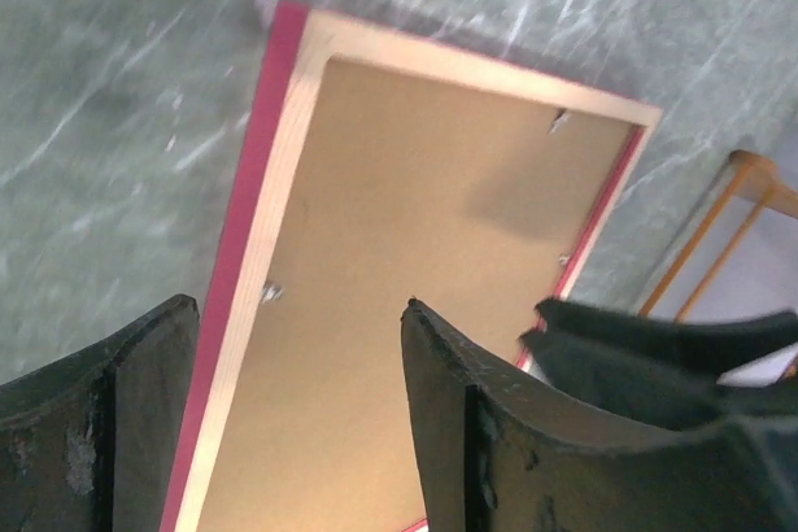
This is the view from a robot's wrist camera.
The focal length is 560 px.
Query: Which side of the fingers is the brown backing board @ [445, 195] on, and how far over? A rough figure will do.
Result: right: 7cm
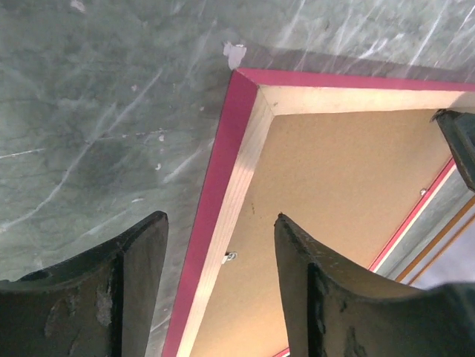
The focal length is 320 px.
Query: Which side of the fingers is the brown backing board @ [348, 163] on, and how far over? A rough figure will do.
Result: right: 9cm
